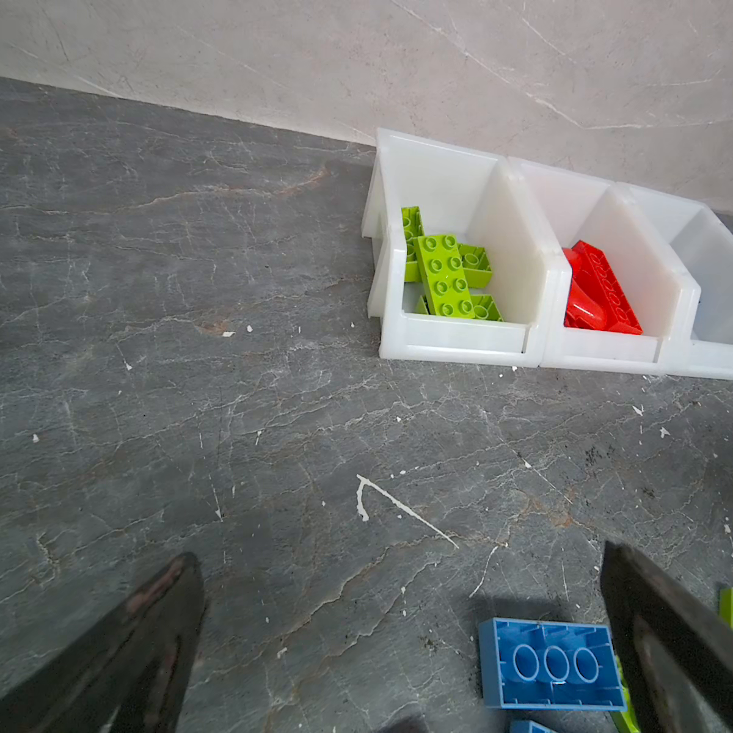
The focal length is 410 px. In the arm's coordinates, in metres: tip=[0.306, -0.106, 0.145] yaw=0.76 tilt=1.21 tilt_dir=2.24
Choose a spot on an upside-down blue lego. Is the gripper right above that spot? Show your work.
Upside-down blue lego: at (549, 663)
Spot straight below the gripper: (335, 667)
Offset right in the picture ≈ 0.103 m
Offset up in the picture ≈ 0.003 m
Picture right, in the arm's axes = (cos(yaw), sin(yaw)) = (cos(0.76), sin(0.76)) = (0.725, 0.689)
Picture up, in the arm's axes = (-sin(yaw), cos(yaw)) = (-0.689, 0.725)
Move = offset right × picture right + offset up × picture up = 0.103 × (0.725, 0.689) + 0.003 × (-0.689, 0.725) = (0.073, 0.073) m
Goal = tip + move = (0.306, -0.106) + (0.073, 0.073) = (0.379, -0.033) m
Distance to move = √(0.073² + 0.073²) = 0.103 m
Lined up (within 0.02 m)? 0.103 ≥ 0.02, so no
